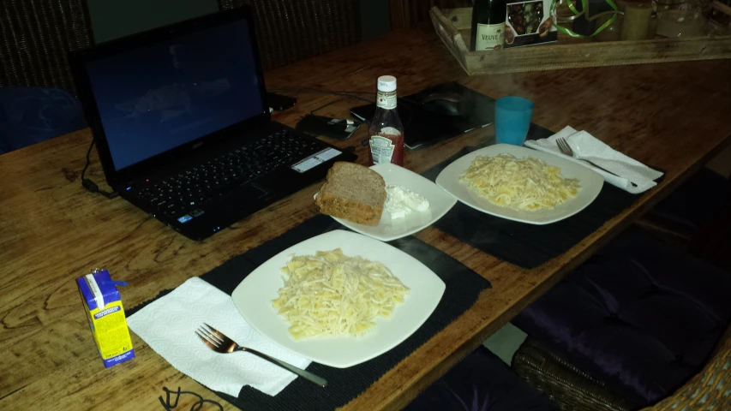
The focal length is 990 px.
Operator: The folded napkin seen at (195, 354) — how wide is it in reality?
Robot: 0.11 metres.
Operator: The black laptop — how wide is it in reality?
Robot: 0.40 metres.
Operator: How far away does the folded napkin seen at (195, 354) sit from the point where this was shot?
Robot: 1.29 metres.
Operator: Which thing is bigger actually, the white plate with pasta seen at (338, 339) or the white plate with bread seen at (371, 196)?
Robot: The white plate with pasta.
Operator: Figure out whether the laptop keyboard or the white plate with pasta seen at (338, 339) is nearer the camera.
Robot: The white plate with pasta.
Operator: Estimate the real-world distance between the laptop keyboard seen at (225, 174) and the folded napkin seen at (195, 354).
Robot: 0.40 metres.
